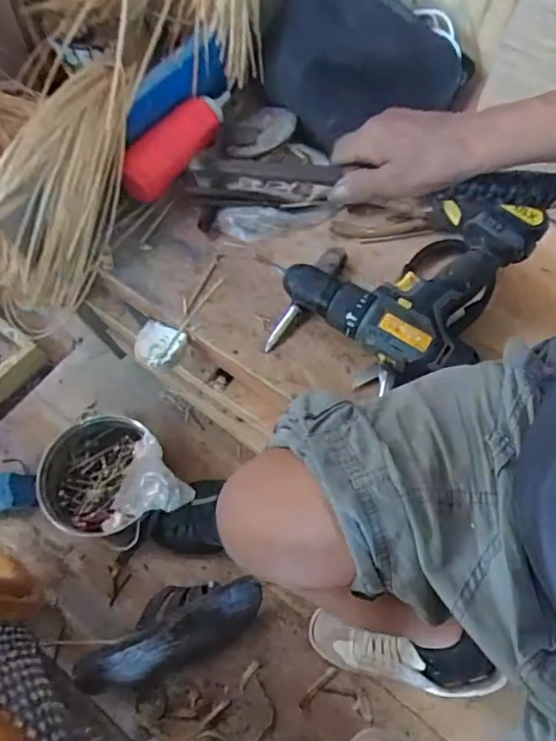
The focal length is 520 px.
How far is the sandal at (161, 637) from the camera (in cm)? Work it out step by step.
Edge pixels: (73, 677), (261, 583)
Physical size ~ 27.2 cm
Size in the image = sqrt((261 - 73)**2 + (677 - 583)**2) = 210 px
Distance from the camera = focal length * physical size / size in the image = 520 * 27.2 / 210 = 67.4 cm
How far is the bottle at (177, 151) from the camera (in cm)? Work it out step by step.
Edge pixels: (228, 92), (133, 197)
Physical size ~ 16.5 cm
Size in the image = sqrt((228 - 133)**2 + (197 - 92)**2) = 142 px
Distance from the camera = focal length * physical size / size in the image = 520 * 16.5 / 142 = 60.4 cm
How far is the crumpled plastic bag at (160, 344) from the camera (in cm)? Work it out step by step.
Edge pixels: (135, 336), (181, 358)
Physical size ~ 5.5 cm
Size in the image = sqrt((181 - 135)**2 + (358 - 336)**2) = 51 px
Distance from the camera = focal length * physical size / size in the image = 520 * 5.5 / 51 = 56.1 cm
